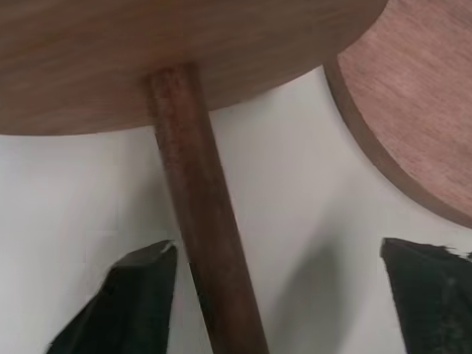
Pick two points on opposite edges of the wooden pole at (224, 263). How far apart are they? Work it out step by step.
Actual size ≈ 1.2 cm
Edges: (191, 272), (244, 258)
Size in the image = √((244 − 191)² + (272 − 258)²) = 55 px
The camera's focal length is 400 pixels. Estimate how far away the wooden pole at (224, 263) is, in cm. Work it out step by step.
Depth = focal length × actual size / size in the image = 400 × 1.2 / 55 = 8.7 cm
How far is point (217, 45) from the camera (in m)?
0.079
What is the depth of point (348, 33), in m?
0.090
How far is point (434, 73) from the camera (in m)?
0.129
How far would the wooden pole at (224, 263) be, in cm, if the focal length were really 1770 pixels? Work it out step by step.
Depth = focal length × actual size / size in the image = 1770 × 1.2 / 55 = 38.6 cm
